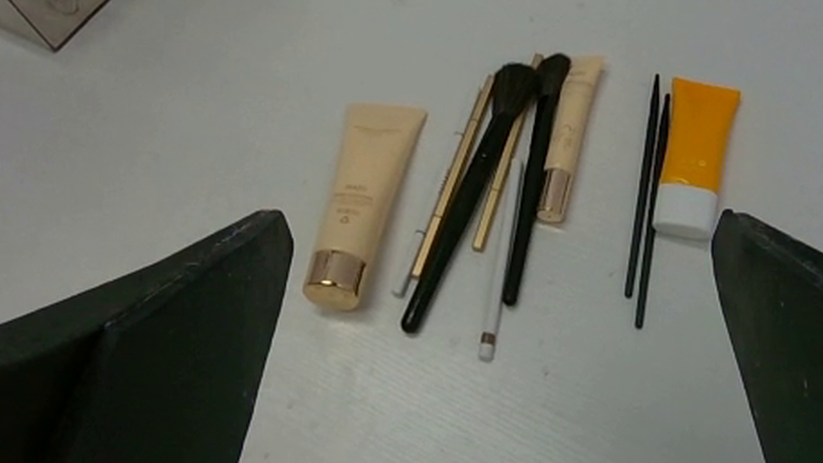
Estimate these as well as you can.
As pictured, is the brushes to the right or the left of the gripper fingers?
=> left
Looking at this image, would you say the gripper sits to the right of the orange tube at pixel (x=701, y=148)? Return a boolean.
=> false
relative to the beige tube at pixel (x=364, y=193), is the orange tube at pixel (x=701, y=148) left or right in the picture?
=> right
